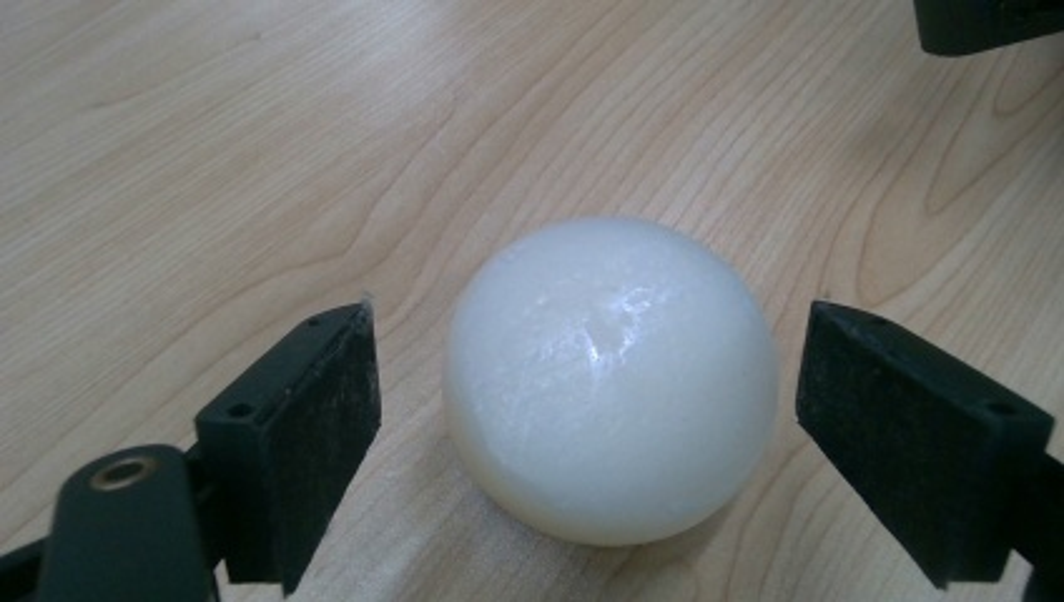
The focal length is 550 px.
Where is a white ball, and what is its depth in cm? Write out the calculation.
Location: (611, 369)
Edges: (445, 382), (776, 382)
Apparent size = 776 - 445 = 331 px
Physical size ~ 6.2 cm
Distance from the camera = focal length * physical size / apparent size = 550 * 6.2 / 331 = 10.3 cm
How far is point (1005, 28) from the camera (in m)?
0.134
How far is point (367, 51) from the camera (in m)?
0.190
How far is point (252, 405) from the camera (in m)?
0.066
